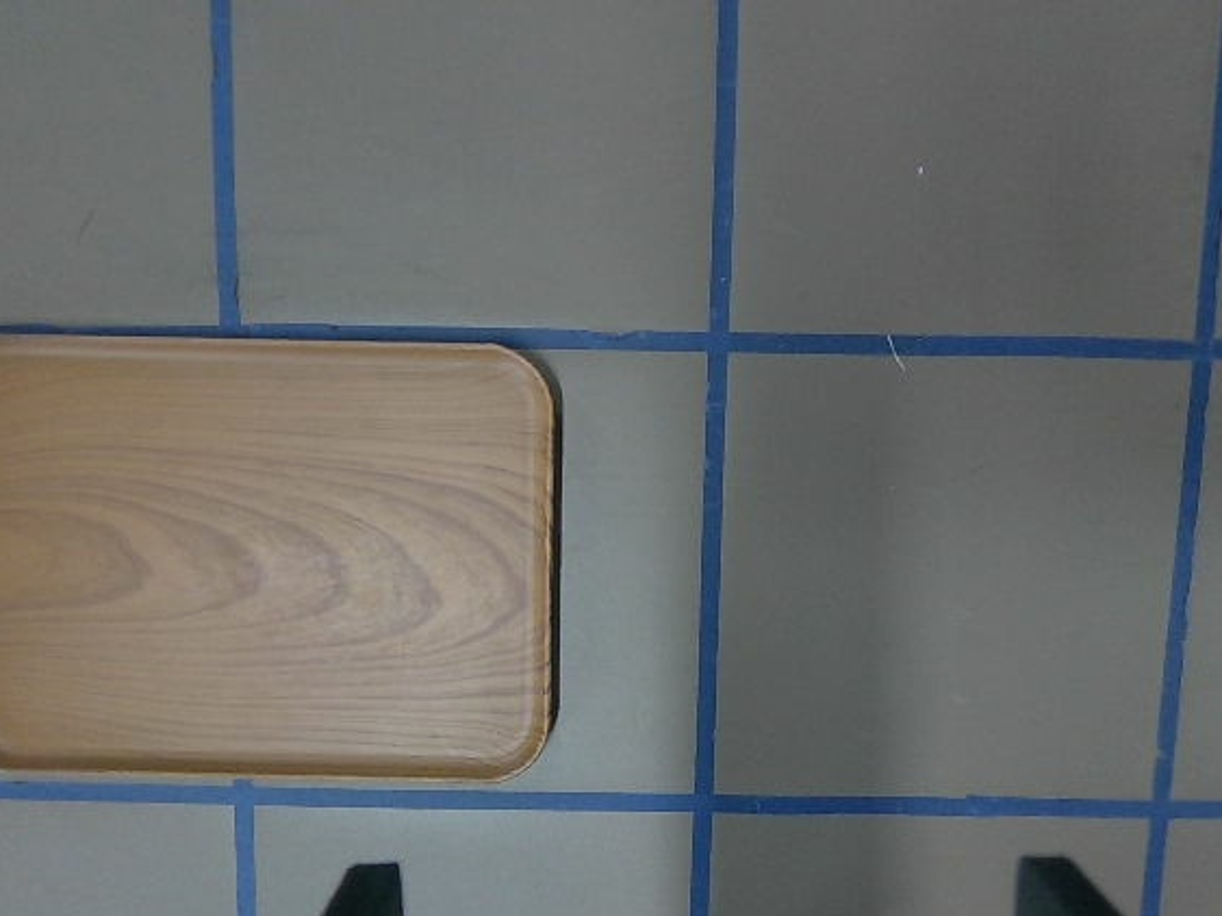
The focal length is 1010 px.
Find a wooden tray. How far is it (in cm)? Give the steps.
Pixel: (231, 554)
Opposite edges: (237, 771), (245, 341)
Size in pixels = √((245 - 237)² + (771 - 341)²) = 430 px
Actual size ≈ 22.3 cm
Depth = focal length · actual size / size in pixels = 1010 · 22.3 / 430 = 52.4 cm
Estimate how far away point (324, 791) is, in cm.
53.2
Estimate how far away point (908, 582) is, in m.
0.518
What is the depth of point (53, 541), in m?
0.514
